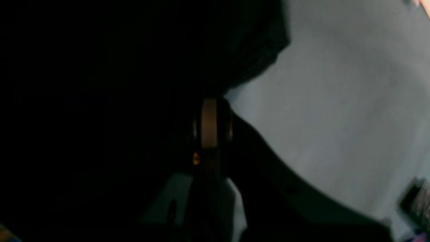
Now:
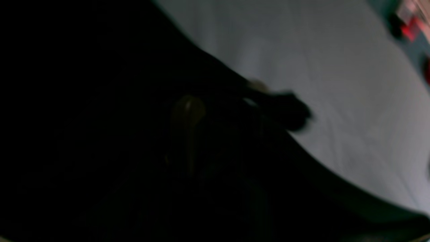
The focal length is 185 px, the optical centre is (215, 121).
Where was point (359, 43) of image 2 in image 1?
out of view
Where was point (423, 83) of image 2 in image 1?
out of view
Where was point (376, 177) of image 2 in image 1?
[306, 11]
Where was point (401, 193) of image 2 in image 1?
[357, 26]
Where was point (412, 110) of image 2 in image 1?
out of view
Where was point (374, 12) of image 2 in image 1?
out of view
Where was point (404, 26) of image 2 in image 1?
out of view
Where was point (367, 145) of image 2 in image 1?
out of view
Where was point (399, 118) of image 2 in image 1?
out of view
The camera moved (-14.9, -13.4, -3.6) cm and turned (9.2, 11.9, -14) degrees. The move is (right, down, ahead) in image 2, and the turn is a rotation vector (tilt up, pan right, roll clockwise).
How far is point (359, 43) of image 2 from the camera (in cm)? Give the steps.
In image 1: out of view, so can't triangulate
Depth by eye: about 24.4 cm
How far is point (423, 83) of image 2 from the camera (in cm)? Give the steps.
In image 1: out of view, so can't triangulate
Depth by eye: about 27.2 cm
